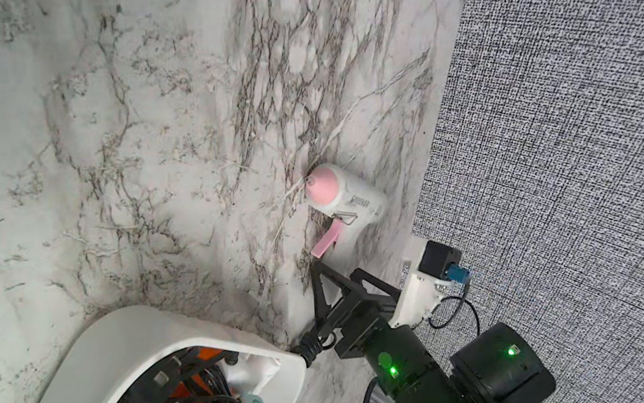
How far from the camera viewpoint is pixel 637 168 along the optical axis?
54.4 centimetres

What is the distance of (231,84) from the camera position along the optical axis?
25.6 cm

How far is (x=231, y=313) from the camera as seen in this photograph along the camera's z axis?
33.7 centimetres

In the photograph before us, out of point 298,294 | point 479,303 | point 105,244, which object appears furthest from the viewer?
point 479,303

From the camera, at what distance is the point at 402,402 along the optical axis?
1.146 feet

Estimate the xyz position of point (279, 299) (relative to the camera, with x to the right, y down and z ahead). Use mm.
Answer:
(-48, 102, 401)

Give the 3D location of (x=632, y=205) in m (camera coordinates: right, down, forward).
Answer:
(0.403, 0.010, 0.560)

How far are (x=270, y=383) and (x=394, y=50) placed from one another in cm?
33.8

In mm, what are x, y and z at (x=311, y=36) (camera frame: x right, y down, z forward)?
(-10, -117, 308)

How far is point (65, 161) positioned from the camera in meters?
0.180

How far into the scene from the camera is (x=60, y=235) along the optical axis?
18.6 cm

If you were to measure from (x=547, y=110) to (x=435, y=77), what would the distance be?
6.31 inches

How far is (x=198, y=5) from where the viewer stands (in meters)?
0.219

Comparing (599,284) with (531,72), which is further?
(599,284)

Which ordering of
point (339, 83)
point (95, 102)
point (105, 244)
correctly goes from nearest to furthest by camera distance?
point (95, 102), point (105, 244), point (339, 83)

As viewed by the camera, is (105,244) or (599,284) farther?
(599,284)

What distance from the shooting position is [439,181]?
2.244 feet

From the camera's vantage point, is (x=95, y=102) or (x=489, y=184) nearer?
(x=95, y=102)

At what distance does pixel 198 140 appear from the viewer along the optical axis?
0.809ft

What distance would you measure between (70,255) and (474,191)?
60.9cm

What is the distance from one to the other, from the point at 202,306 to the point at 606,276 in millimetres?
595

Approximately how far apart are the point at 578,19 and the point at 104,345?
0.597m

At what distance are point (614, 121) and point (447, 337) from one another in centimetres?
45.3
